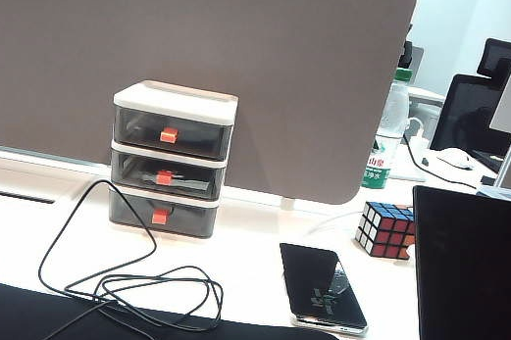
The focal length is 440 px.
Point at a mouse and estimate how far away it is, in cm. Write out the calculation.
Position in the image: (456, 157)
Edge pixels: (442, 150), (473, 166)
Size in the image = √((473 − 442)² + (166 − 150)²) = 35 px
Real size ≈ 8.3 cm
Distance from the camera = focal length × real size ÷ size in the image = 440 × 8.3 ÷ 35 = 104.3 cm
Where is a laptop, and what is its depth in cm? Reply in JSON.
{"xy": [476, 240], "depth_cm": 31.9}
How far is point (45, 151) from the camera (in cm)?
68.3
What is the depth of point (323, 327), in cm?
41.7
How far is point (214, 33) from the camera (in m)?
0.594
